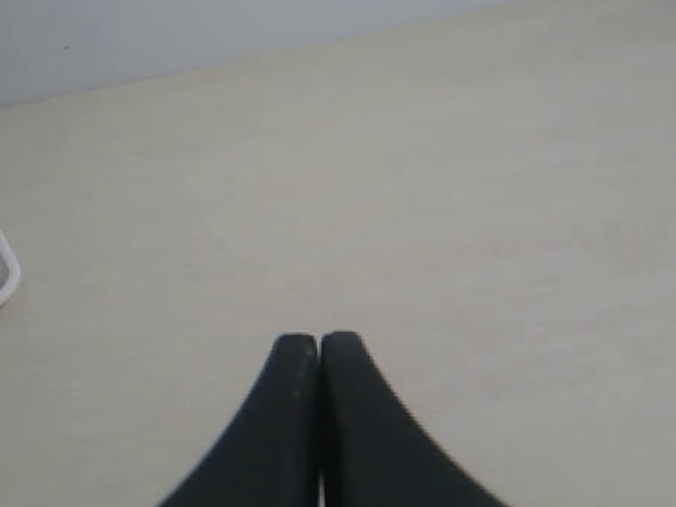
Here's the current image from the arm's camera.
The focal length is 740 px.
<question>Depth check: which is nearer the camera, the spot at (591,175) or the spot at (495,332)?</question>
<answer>the spot at (495,332)</answer>
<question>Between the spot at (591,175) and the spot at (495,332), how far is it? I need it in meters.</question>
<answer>0.149 meters</answer>
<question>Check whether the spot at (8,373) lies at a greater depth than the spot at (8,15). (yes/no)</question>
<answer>no</answer>
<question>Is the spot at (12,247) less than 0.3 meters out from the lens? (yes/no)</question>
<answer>no</answer>
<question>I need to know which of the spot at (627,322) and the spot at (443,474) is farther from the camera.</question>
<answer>the spot at (627,322)</answer>
